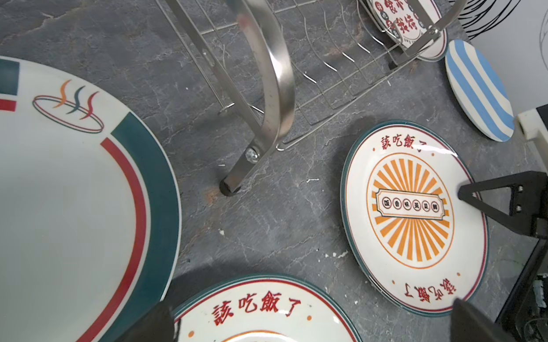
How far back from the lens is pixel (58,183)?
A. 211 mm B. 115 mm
A. 211 mm
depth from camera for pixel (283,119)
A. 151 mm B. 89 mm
A. 151 mm
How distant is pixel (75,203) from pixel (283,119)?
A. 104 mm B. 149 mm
B. 149 mm
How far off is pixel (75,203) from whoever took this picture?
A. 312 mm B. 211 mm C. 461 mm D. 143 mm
B. 211 mm
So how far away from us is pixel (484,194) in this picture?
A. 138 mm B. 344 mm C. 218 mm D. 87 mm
B. 344 mm
